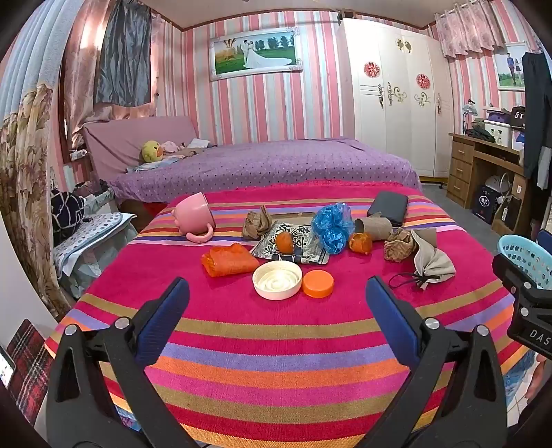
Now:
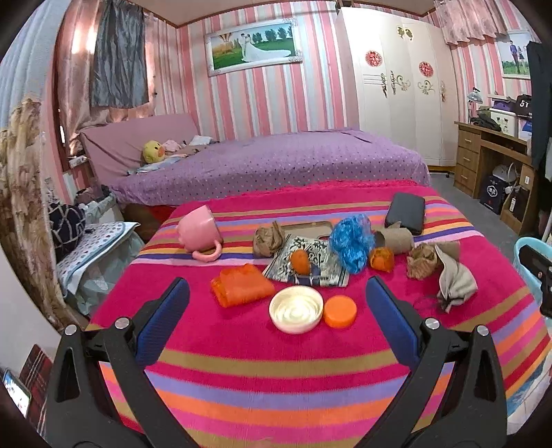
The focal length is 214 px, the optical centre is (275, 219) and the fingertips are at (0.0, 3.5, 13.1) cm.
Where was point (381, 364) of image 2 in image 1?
[358, 332]
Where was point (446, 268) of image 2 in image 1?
[421, 249]
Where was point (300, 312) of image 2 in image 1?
[281, 283]
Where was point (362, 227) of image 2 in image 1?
[342, 213]
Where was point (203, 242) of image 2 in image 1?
[197, 225]
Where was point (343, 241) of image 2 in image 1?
[323, 224]
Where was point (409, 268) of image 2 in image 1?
[386, 251]
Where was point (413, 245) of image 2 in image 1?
[391, 232]
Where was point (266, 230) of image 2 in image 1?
[255, 214]
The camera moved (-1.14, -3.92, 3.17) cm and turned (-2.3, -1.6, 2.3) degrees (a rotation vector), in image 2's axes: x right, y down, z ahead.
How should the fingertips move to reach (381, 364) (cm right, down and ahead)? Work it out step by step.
In image 1: (358, 332)
Lens distortion: too large to triangulate
Depth by eye ≈ 15.8 cm
Right of the camera ≈ 10.6 cm
Down from the camera ≈ 14.5 cm
From the fingertips = (right, down, depth) - fingertips = (10.6, 14.5, 15.8) - (0.0, 3.5, 13.1) = (10.6, 11.0, 2.7) cm
Would closing now pinch that exact spot? no
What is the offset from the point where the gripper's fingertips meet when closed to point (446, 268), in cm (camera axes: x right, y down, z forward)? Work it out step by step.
In image 1: (421, 249)
Lens distortion: too large to triangulate
Depth by eye ≈ 20.1 cm
Right of the camera ≈ 21.6 cm
Down from the camera ≈ 6.2 cm
From the fingertips = (right, down, depth) - fingertips = (21.6, 6.2, 20.1) - (0.0, 3.5, 13.1) = (21.6, 2.7, 7.0) cm
Would closing now pinch that exact spot? no
